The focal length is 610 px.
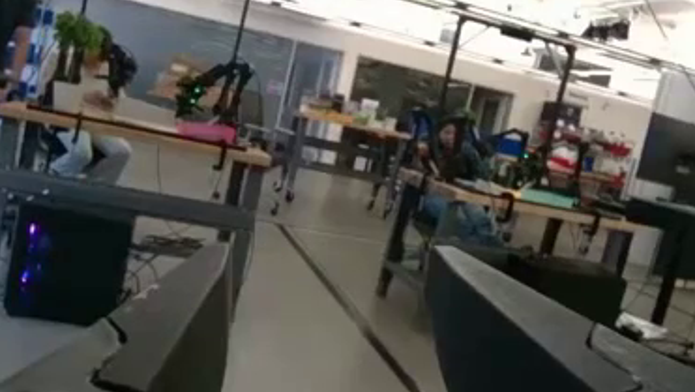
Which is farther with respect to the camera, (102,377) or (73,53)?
(73,53)

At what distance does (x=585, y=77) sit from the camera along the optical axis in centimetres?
508.6

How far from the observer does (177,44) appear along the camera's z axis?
4.42 metres

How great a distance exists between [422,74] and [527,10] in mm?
1077

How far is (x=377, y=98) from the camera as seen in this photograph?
514.7cm

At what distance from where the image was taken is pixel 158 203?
2.67 m

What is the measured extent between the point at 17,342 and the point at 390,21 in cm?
392.4

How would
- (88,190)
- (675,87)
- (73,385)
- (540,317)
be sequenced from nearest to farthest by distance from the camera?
1. (73,385)
2. (540,317)
3. (88,190)
4. (675,87)

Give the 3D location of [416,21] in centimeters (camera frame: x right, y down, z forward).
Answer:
(57.2, -147.7, 515.5)

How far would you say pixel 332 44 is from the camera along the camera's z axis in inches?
198.13

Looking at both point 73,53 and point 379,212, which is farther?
point 379,212

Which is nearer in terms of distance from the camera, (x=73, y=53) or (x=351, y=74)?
(x=73, y=53)

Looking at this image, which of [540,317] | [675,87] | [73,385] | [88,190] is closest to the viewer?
[73,385]

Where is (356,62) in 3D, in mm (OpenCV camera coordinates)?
(65, -1119, 5084)

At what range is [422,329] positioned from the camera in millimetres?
3334

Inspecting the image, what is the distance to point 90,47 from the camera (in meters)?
3.01

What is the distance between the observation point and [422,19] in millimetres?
5159

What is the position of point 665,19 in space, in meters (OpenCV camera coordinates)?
(2.542, -1.424, 5.073)

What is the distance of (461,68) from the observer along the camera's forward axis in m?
5.14

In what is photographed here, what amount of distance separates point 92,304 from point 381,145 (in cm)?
315.9

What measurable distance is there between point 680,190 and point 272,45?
3138mm

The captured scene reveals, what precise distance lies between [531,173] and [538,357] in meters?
4.11

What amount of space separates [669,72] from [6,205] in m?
4.81
